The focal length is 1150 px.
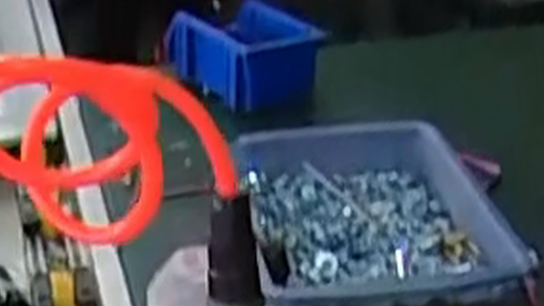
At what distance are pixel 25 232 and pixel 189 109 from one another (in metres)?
0.57

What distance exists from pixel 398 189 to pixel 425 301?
0.630 ft

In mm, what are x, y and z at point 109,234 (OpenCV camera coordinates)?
(-68, 34, 480)

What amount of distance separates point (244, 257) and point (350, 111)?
1.989 ft

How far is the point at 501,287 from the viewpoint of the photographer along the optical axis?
74.6 cm

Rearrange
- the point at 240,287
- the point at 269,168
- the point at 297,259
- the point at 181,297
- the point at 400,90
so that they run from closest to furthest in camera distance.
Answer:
the point at 240,287 < the point at 181,297 < the point at 297,259 < the point at 269,168 < the point at 400,90

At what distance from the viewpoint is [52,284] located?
0.90 m

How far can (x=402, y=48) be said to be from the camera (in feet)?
3.70

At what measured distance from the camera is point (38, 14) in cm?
222.3

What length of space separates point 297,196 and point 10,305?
27.7 cm

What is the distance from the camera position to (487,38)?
3.780 ft

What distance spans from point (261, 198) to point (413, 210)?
0.393ft

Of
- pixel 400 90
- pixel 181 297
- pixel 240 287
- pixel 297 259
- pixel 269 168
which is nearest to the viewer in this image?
pixel 240 287

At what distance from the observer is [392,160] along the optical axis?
0.95 meters

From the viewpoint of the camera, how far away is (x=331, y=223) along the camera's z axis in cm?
86.8

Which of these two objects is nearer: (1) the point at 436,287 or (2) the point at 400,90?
(1) the point at 436,287

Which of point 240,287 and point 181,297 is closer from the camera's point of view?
point 240,287

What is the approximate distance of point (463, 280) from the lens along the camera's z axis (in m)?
0.76

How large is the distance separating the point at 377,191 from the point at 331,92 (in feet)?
0.63

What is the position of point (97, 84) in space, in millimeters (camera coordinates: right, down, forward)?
(-67, -26, 440)

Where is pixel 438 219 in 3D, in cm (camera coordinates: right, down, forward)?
(12.6, 5.1, 88.6)

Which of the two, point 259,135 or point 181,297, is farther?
point 259,135

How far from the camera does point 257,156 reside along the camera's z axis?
0.90 meters
